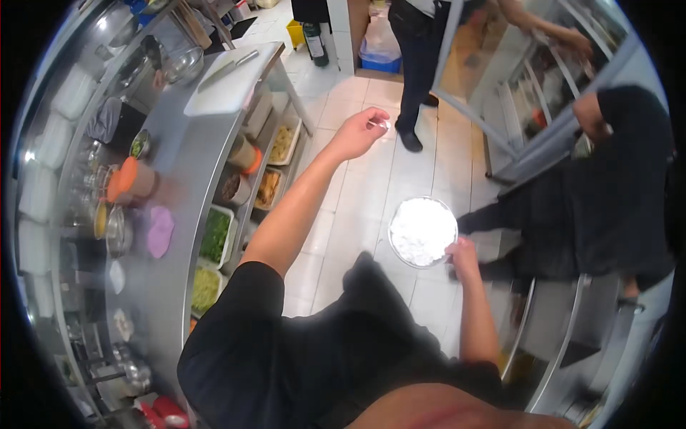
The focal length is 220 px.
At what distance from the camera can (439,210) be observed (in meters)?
0.489

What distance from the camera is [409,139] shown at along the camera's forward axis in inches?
55.98

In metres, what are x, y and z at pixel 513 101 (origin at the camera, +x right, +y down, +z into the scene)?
(1.076, -0.678, 0.981)

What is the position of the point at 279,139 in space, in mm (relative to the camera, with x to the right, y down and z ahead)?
(-436, -438, 1346)

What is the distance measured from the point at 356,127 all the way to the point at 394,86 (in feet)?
5.083

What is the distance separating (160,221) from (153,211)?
0.312 feet

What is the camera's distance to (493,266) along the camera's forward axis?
43.89 inches

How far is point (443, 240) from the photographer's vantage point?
480 millimetres

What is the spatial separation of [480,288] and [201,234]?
799 mm

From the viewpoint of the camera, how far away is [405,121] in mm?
1358

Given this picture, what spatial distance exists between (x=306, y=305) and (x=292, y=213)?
43.08 inches

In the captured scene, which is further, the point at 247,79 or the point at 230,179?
the point at 230,179

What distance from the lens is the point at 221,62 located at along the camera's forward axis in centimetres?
70.8

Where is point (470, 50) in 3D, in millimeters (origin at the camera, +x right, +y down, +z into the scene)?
(1247, -1577, 1529)

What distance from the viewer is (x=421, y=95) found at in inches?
43.39

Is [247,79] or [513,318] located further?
[513,318]

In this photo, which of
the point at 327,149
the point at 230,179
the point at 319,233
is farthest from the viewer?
the point at 319,233

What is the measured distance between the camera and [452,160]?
4.768ft

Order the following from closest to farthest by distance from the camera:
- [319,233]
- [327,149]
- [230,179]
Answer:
[327,149], [230,179], [319,233]

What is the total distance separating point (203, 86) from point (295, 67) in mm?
1351

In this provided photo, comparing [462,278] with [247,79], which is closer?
[462,278]

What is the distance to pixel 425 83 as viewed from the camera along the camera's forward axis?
3.311 feet

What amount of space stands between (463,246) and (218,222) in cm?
95.8
